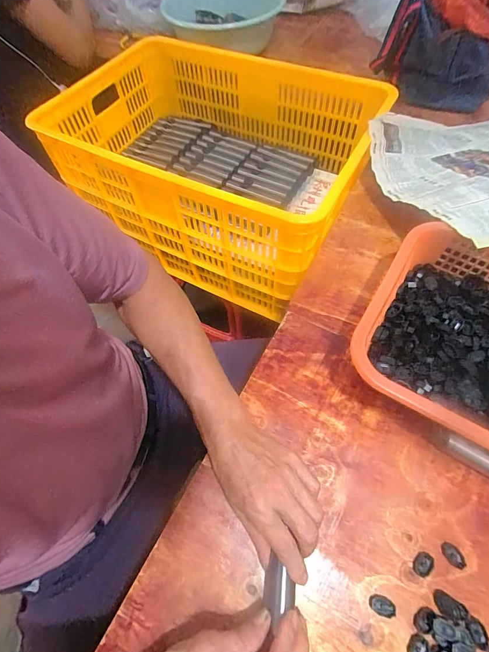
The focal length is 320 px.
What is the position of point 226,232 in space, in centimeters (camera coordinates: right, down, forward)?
(-3.1, -16.3, 56.0)

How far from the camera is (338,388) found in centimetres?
42.4

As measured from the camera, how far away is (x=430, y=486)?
36.9cm

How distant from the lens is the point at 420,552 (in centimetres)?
34.0

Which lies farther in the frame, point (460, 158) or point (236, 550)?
point (460, 158)

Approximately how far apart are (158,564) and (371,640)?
214mm

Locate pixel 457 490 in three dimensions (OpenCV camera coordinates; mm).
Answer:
(234, 181, 366)

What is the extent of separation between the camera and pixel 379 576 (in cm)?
33.3

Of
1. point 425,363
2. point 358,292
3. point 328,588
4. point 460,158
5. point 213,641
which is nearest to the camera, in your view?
point 213,641

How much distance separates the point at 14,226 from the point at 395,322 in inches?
15.92

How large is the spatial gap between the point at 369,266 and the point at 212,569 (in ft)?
1.451

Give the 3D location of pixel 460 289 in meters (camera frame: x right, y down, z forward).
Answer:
(0.287, -0.050, 0.436)

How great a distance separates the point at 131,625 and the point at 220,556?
0.100 meters

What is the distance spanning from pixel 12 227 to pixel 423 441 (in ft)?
1.515

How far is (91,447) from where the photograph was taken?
0.321 metres

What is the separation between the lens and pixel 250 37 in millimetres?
799

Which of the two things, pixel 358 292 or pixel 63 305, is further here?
pixel 358 292

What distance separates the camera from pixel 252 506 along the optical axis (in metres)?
0.300

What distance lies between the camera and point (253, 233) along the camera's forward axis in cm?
53.1

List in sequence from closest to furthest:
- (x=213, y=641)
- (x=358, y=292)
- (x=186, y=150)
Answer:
(x=213, y=641), (x=358, y=292), (x=186, y=150)

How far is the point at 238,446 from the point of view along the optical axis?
0.341m

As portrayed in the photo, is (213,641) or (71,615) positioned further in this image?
(71,615)

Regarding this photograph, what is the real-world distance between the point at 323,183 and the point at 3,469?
2.522ft
